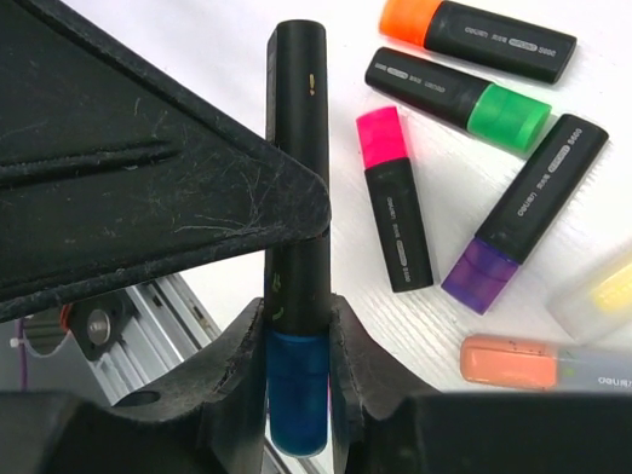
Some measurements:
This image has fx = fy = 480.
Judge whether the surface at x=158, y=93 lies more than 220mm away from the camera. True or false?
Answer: False
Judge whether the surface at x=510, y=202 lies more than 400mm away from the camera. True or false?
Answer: False
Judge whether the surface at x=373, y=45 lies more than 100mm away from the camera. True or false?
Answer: True
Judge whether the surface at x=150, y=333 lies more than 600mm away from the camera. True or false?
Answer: False
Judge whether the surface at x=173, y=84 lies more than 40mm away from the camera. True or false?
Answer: True
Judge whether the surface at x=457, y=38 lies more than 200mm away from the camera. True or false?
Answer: True
